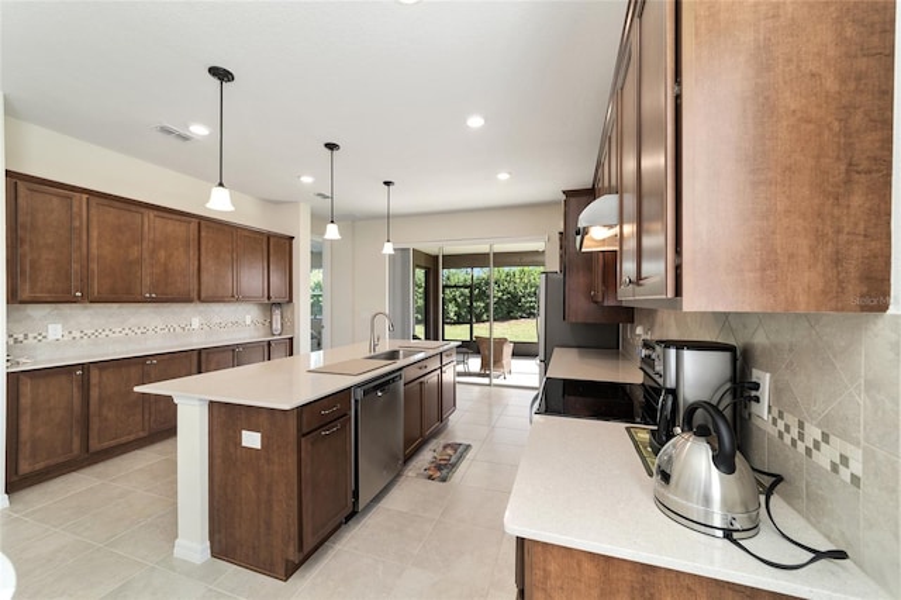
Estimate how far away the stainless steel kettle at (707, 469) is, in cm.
83.4
